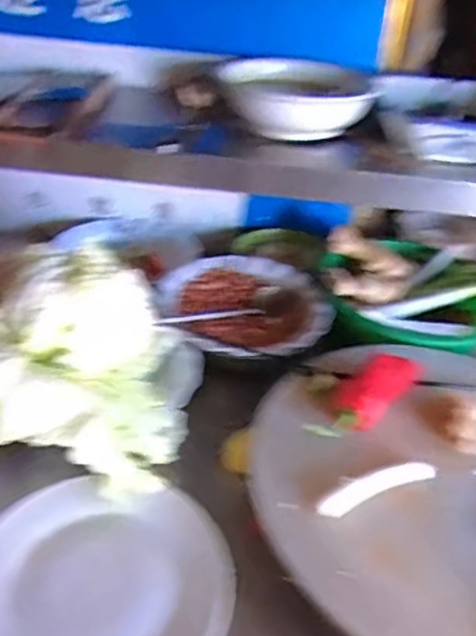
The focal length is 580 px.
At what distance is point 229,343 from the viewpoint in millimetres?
814

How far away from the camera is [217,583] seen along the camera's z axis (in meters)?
0.590

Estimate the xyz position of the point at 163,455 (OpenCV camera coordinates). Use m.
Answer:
(-0.085, 0.158, 0.666)

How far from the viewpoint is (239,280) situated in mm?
930

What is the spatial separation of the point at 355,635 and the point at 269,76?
756mm

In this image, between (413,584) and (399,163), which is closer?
(413,584)

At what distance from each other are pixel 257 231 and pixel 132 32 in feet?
1.583

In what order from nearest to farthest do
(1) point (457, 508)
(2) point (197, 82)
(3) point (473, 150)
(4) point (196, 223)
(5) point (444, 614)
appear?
(5) point (444, 614)
(1) point (457, 508)
(3) point (473, 150)
(2) point (197, 82)
(4) point (196, 223)

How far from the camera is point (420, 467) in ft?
1.988

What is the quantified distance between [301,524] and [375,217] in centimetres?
70.9

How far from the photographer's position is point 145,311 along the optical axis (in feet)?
2.145

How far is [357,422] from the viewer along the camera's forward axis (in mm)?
637

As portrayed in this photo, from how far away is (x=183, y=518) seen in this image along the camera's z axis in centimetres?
62.1

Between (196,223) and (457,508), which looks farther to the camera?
(196,223)

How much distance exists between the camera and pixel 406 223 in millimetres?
1165

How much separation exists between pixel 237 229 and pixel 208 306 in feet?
0.967

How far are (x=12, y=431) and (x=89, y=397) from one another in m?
0.082

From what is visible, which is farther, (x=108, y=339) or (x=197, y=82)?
(x=197, y=82)

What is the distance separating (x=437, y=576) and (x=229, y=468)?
0.252m

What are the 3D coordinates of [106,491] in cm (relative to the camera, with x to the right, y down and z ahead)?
(-13.9, 18.4, 61.8)

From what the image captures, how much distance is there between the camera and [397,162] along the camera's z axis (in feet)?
2.698

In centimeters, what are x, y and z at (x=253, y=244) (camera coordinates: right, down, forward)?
(2.8, -13.8, 108.3)

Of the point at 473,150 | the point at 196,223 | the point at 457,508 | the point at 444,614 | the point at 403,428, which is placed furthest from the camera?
the point at 196,223
